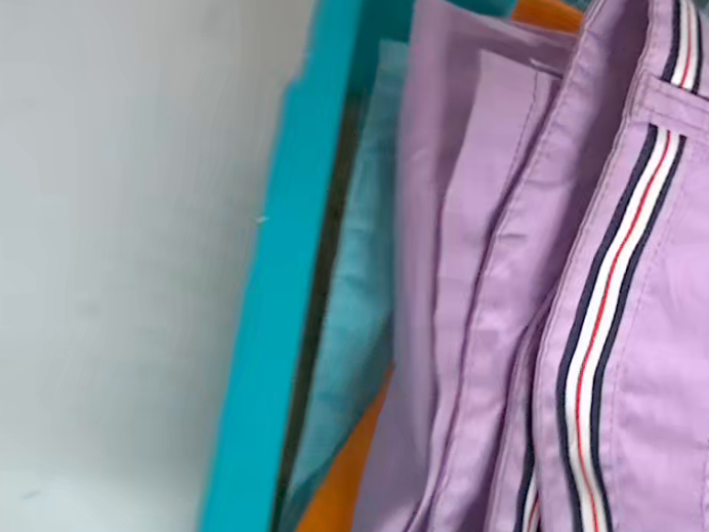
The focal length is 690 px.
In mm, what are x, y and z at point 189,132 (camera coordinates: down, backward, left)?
(-49, -299, 58)

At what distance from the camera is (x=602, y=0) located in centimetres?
18.5

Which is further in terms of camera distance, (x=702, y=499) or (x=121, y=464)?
(x=121, y=464)

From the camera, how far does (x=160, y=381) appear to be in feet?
0.956

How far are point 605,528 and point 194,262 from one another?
0.179 meters

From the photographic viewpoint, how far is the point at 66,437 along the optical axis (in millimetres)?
279

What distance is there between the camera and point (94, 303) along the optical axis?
284 mm

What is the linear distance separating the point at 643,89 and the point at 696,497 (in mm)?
141

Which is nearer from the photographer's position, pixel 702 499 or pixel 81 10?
pixel 702 499

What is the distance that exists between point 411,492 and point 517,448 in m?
0.031

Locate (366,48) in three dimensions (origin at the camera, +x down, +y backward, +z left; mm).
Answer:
(-68, -238, -5)

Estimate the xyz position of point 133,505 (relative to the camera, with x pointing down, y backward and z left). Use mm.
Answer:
(77, -286, 69)

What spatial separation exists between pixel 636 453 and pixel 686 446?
0.027m

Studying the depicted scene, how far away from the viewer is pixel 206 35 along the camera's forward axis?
0.305 metres

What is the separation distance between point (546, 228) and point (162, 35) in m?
0.176

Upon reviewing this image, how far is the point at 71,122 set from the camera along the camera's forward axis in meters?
0.284

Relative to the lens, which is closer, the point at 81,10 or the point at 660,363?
the point at 660,363

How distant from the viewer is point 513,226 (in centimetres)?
19.5

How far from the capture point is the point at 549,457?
197mm

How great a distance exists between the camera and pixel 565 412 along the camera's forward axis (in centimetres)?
19.9

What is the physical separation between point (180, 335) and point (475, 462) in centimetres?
13.7
